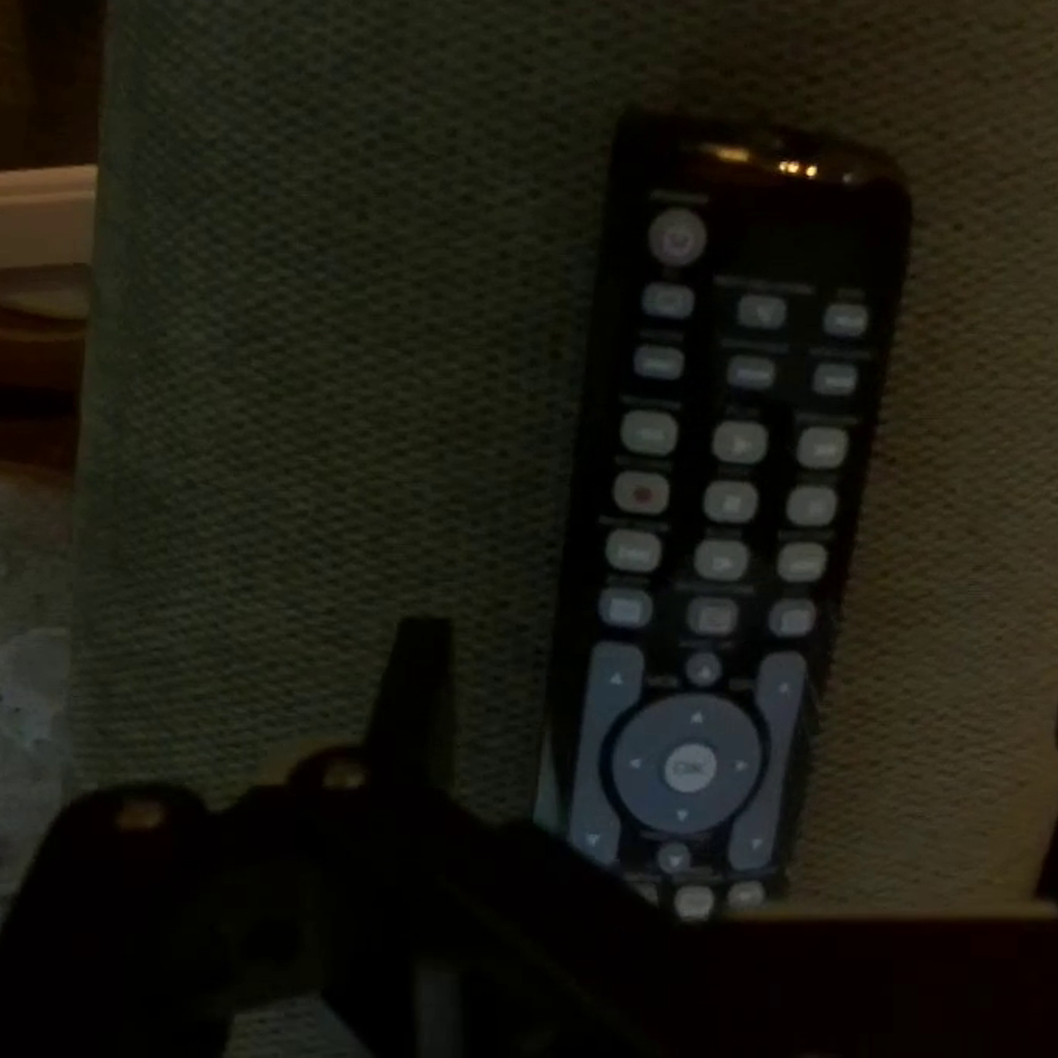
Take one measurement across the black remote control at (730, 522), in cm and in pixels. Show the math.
Real size ≈ 4.6 cm
Opposite edges: (571, 503), (851, 537)
Size in the image = √((851 − 571)² + (537 − 503)²) = 282 px
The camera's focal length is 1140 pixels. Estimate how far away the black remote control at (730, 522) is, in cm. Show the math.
Distance = focal length × real size ÷ size in the image = 1140 × 4.6 ÷ 282 = 18.6 cm
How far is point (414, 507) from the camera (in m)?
0.209
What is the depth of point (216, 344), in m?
0.214
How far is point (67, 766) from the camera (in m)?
0.270
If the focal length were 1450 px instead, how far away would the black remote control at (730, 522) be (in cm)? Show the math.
Distance = focal length × real size ÷ size in the image = 1450 × 4.6 ÷ 282 = 23.7 cm
